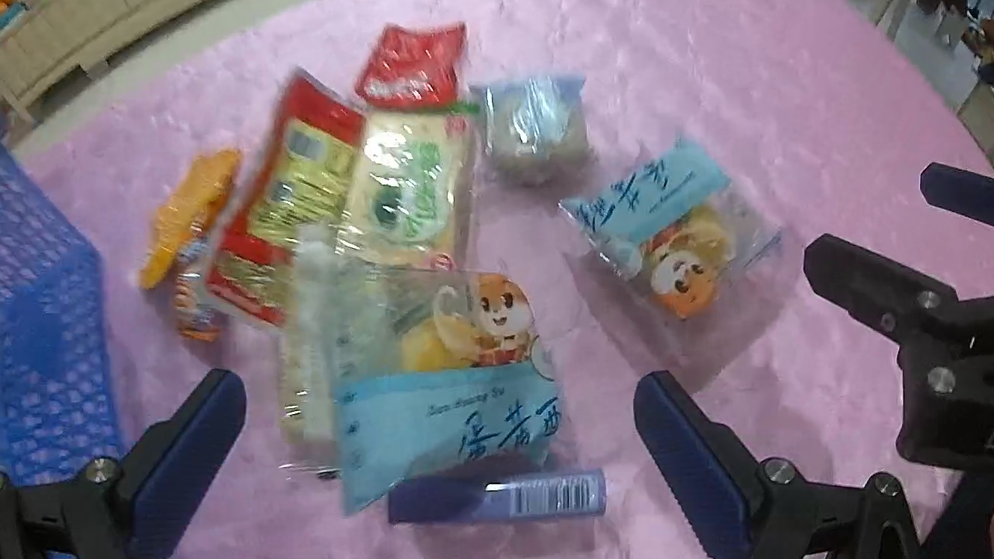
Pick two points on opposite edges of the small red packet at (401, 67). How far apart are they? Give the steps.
True size ≈ 6.4 cm
Edges: (361, 70), (461, 65)
Size in the image = √((461 − 361)² + (70 − 65)²) = 100 px
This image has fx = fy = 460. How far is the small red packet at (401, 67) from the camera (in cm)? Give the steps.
Depth = focal length × true size / size in the image = 460 × 6.4 / 100 = 29.4 cm
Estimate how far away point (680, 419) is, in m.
0.080
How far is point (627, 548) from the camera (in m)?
0.141
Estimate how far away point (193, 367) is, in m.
0.201
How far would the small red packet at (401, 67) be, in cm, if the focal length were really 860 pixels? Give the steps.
Depth = focal length × true size / size in the image = 860 × 6.4 / 100 = 55.0 cm
